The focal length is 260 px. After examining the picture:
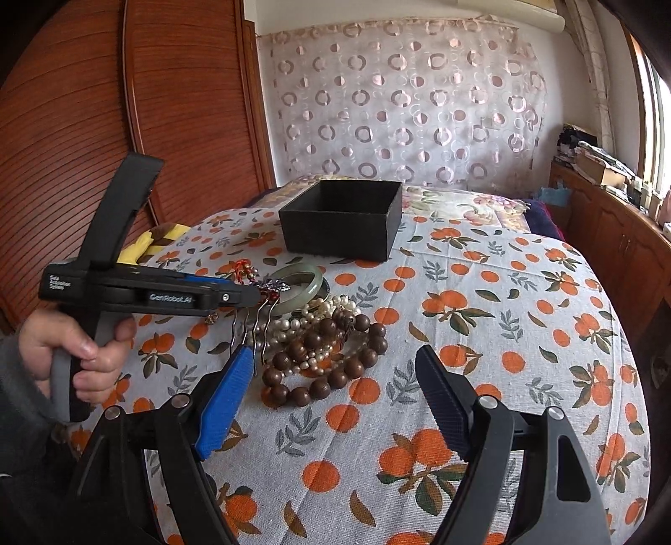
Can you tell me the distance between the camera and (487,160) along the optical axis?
161.1cm

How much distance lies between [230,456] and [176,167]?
105.6 cm

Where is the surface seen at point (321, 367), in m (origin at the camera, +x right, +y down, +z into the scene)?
(-0.010, 0.061, 0.182)

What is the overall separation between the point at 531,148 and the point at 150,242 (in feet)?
7.813

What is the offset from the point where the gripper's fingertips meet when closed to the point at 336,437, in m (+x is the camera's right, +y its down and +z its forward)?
(0.000, 0.058, 0.009)

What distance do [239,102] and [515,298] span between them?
1429 millimetres

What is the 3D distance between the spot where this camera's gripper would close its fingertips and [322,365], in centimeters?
5.9

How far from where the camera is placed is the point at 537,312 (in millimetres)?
190

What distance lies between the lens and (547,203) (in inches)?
48.63

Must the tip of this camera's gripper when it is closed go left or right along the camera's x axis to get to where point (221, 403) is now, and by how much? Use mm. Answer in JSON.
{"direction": "left", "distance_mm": 42}

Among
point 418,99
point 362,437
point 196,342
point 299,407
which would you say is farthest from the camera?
point 418,99

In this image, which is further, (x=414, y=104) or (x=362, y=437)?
(x=414, y=104)

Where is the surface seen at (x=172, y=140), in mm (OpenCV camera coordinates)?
(-638, -561, 757)

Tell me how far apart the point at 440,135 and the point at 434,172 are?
31.9cm

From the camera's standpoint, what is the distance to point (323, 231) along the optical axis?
0.924 feet

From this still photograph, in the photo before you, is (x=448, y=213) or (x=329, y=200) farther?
(x=448, y=213)

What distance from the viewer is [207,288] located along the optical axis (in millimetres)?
151

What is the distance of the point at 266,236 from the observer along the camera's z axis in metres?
0.368

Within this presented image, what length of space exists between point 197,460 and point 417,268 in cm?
25.7

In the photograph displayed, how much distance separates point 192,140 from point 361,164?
1503 millimetres

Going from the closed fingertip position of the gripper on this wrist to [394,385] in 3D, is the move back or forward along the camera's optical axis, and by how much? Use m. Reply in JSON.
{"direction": "forward", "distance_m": 0.034}

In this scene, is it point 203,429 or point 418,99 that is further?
point 418,99

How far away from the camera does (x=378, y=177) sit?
205.4 cm

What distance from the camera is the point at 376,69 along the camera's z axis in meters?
1.480

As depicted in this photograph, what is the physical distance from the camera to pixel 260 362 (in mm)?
190

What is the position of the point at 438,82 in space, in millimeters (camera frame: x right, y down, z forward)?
(786, -1509, 1392)

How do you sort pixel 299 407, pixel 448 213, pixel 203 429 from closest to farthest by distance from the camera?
pixel 203 429 < pixel 299 407 < pixel 448 213
